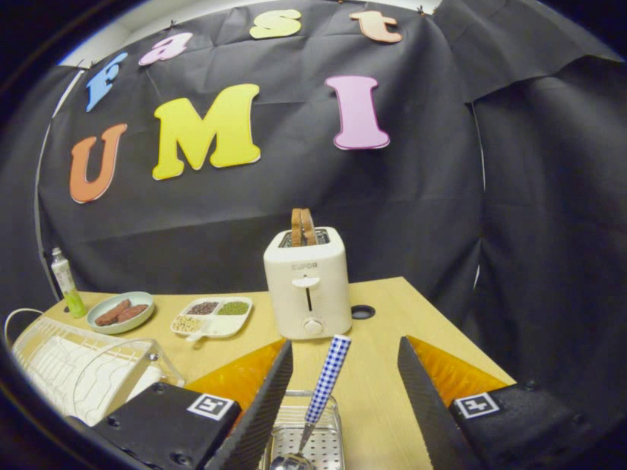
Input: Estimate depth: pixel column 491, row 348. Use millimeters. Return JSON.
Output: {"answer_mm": 601}
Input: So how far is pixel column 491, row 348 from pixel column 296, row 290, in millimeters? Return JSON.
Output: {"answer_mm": 785}
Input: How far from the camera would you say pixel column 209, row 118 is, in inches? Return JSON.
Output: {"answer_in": 24}
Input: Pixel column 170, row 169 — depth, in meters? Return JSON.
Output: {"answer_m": 0.62}
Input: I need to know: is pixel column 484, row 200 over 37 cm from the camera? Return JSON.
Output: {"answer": true}
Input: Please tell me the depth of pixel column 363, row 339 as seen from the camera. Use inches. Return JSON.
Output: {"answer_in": 14}
